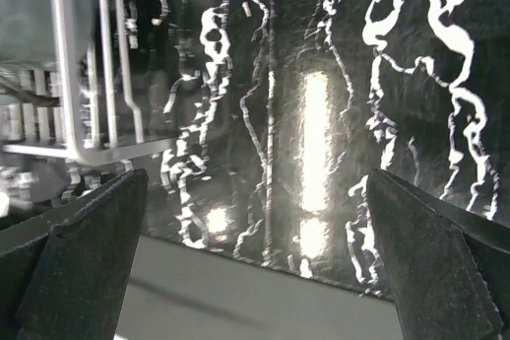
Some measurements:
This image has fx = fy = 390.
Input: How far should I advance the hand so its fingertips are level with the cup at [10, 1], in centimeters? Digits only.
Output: 14.5
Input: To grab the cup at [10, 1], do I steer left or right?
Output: left
